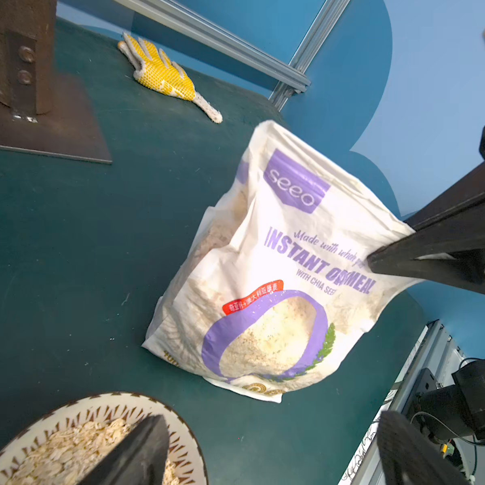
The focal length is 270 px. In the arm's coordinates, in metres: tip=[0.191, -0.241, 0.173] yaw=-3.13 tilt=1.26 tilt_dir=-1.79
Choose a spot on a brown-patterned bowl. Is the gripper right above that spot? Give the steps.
Brown-patterned bowl: at (131, 406)
Where the gripper would land: (142, 466)
Offset right in the picture ≈ -0.028 m
Offset up in the picture ≈ 0.022 m
Picture right, in the arm's axes = (cos(yaw), sin(yaw)) = (cos(-3.13), sin(-3.13)) = (-1.000, -0.012)
Picture up, in the arm's axes = (-sin(yaw), cos(yaw)) = (0.012, -1.000)
Move = offset right · picture right + offset up · picture up = -0.028 · (-1.000, -0.012) + 0.022 · (0.012, -1.000) = (0.028, -0.022) m
Goal = tip + move = (0.191, -0.241) + (0.028, -0.022) = (0.219, -0.263) m
Length of the move = √(0.028² + (-0.022)²) = 0.036 m
Lined up (within 0.02 m)? 0.036 ≥ 0.02, so no
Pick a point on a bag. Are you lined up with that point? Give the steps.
Bag: at (274, 297)
Where the gripper would land: (142, 466)
Offset right in the picture ≈ 0.016 m
Offset up in the picture ≈ 0.065 m
Picture right, in the arm's axes = (cos(yaw), sin(yaw)) = (cos(-3.13), sin(-3.13)) = (-1.000, -0.012)
Picture up, in the arm's axes = (-sin(yaw), cos(yaw)) = (0.012, -1.000)
Move = offset right · picture right + offset up · picture up = 0.016 · (-1.000, -0.012) + 0.065 · (0.012, -1.000) = (-0.015, -0.065) m
Goal = tip + move = (0.191, -0.241) + (-0.015, -0.065) = (0.176, -0.306) m
Length of the move = √((-0.015)² + (-0.065)²) = 0.067 m
Lined up (within 0.02 m)? 0.067 ≥ 0.02, so no
